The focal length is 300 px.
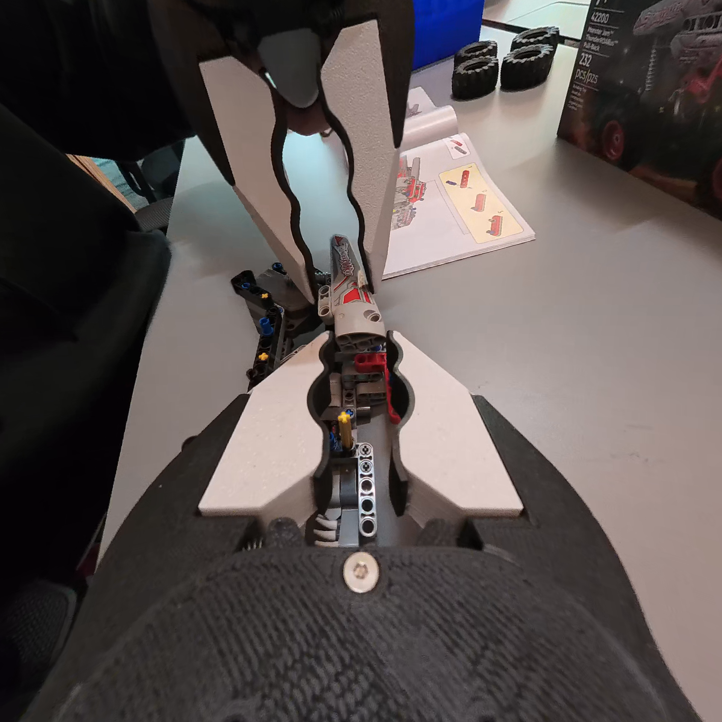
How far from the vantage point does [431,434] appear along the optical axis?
0.262 ft

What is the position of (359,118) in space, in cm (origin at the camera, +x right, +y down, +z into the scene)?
(-0.1, -10.0, 12.4)

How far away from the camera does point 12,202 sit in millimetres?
217

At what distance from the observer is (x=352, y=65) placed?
0.385 feet

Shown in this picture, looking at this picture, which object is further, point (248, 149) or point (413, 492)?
point (248, 149)

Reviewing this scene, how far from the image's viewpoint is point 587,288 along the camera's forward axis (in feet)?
0.639

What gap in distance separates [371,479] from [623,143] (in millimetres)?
320

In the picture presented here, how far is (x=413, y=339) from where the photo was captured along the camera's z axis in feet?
0.674

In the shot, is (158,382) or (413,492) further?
(158,382)

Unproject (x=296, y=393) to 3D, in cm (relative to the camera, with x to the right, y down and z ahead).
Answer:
(-2.0, 1.0, 9.3)

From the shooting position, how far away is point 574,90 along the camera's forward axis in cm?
26.2

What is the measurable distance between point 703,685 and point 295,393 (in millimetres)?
166

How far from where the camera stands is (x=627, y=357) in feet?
0.543

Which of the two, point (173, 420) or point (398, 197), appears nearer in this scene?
point (173, 420)

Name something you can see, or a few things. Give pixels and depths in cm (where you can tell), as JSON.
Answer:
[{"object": "blue plastic bin", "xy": [445, 31], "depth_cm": 46.5}, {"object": "black office chair", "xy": [152, 211], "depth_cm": 50.6}, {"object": "pale grey counter", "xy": [548, 351], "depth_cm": 17.8}, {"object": "wooden floor", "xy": [101, 179]}]

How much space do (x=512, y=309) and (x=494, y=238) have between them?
0.074m

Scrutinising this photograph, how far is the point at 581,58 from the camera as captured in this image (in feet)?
0.809

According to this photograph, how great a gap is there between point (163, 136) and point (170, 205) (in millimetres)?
239
